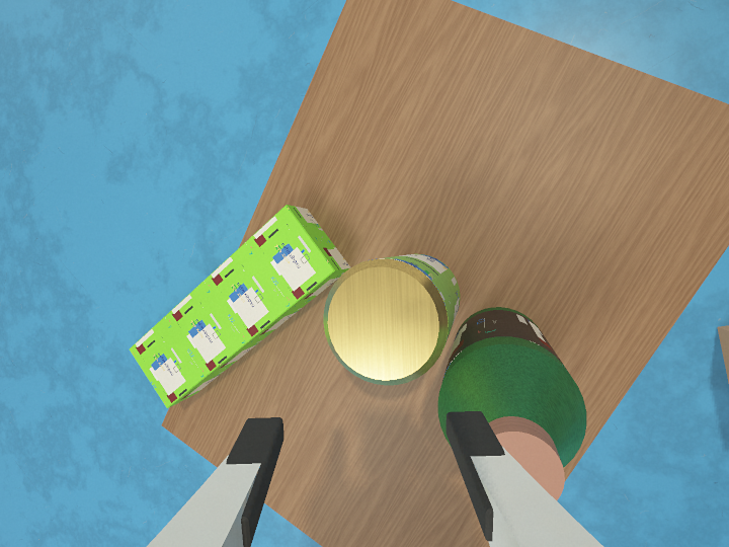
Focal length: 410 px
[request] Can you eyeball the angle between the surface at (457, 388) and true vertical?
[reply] 31°
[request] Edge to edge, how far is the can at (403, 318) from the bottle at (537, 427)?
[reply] 7 millimeters
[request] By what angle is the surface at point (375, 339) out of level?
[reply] 0°
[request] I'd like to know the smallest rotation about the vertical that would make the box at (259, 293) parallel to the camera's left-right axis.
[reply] 38°
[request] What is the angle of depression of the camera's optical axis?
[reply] 73°
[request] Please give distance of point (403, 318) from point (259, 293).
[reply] 154 millimeters
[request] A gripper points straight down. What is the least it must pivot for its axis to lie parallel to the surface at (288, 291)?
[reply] 90°
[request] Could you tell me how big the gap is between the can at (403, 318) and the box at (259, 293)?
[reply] 26 millimeters
